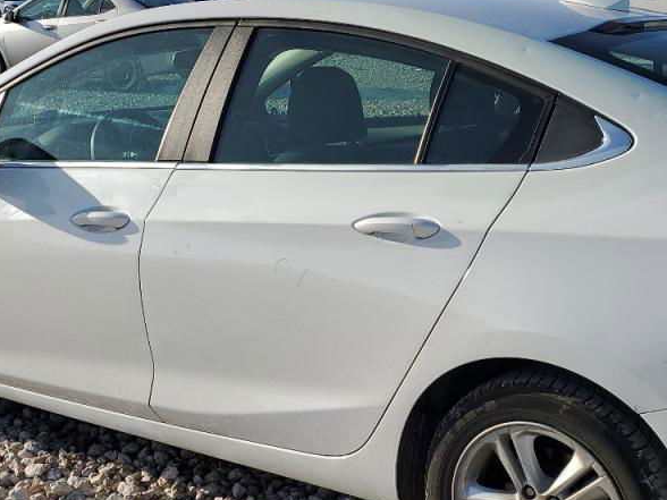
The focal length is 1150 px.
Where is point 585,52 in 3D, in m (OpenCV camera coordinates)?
(0.66, -0.51, 2.99)

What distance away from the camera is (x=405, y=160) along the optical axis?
309 centimetres

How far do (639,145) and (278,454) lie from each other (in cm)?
139

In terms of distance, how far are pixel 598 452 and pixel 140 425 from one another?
1.66 m

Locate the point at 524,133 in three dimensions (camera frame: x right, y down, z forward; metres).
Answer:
(0.48, -0.29, 2.90)

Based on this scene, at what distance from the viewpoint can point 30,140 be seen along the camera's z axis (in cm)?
407

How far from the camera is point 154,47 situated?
383 cm

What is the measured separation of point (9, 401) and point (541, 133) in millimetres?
2886

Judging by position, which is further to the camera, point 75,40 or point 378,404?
point 75,40

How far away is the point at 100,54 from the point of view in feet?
13.1

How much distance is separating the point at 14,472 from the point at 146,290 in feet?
3.72

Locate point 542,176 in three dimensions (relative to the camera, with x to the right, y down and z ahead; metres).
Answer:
(0.51, -0.18, 2.80)

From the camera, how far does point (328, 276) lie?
121 inches

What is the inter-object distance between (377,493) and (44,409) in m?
1.63

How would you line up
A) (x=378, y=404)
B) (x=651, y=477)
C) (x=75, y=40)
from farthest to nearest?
1. (x=75, y=40)
2. (x=378, y=404)
3. (x=651, y=477)

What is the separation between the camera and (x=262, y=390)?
332 centimetres

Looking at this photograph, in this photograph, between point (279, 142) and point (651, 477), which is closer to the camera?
point (651, 477)

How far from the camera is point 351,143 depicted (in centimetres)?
327

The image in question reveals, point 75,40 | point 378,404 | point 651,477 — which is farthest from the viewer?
point 75,40

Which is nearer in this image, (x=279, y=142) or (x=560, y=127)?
(x=560, y=127)

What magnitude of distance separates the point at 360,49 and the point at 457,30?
1.07 ft

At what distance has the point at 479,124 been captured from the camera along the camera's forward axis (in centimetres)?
298

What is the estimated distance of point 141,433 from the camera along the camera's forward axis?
377cm
